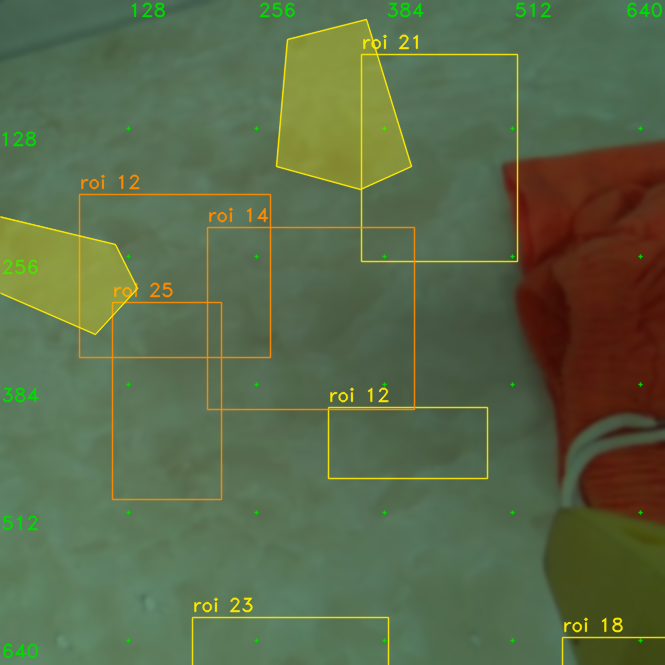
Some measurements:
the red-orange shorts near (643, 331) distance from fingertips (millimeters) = 215
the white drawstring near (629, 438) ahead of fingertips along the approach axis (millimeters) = 110
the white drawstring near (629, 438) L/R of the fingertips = right
